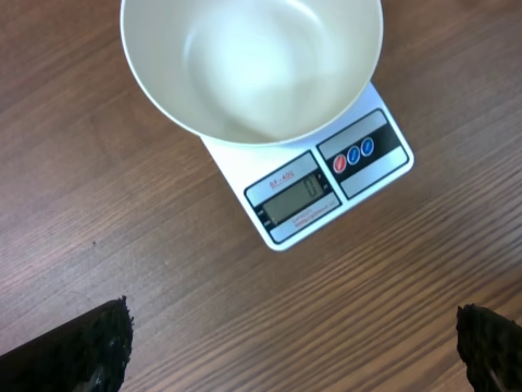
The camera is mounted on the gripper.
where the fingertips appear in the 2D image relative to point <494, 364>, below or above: above
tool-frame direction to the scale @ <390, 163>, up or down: down
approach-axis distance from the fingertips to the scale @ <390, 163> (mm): 224
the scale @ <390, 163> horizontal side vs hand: right
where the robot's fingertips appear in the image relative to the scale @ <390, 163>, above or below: below
